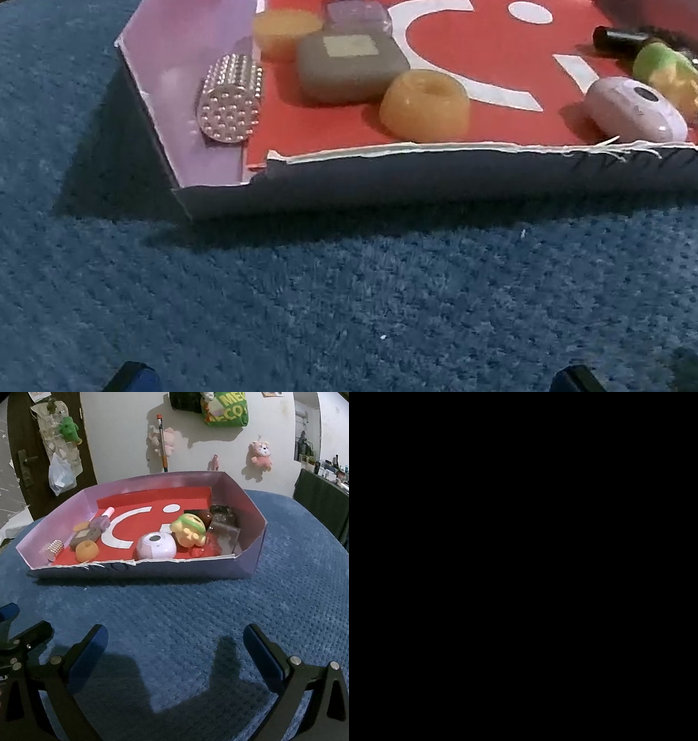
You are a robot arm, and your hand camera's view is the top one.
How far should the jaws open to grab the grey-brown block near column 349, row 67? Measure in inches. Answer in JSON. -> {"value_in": 1.9}
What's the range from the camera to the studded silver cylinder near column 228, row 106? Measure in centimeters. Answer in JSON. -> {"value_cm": 16.6}
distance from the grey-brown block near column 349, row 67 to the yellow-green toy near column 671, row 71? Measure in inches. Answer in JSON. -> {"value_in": 6.5}
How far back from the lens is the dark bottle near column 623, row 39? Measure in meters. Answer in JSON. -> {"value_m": 0.245}
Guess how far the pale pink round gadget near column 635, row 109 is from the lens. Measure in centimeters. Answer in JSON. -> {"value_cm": 17.6}
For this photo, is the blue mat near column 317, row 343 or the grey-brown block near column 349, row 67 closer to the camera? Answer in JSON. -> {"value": "blue mat"}
